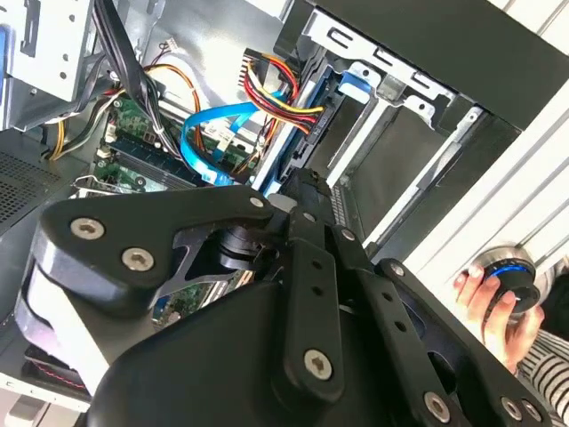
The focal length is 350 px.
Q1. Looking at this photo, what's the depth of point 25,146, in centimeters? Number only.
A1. 35.9

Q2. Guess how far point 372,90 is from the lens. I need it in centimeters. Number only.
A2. 18.7

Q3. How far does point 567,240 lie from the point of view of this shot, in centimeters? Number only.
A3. 41.3

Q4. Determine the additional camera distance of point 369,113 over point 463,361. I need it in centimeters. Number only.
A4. 10.4

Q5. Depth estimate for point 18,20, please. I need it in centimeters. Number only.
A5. 17.4

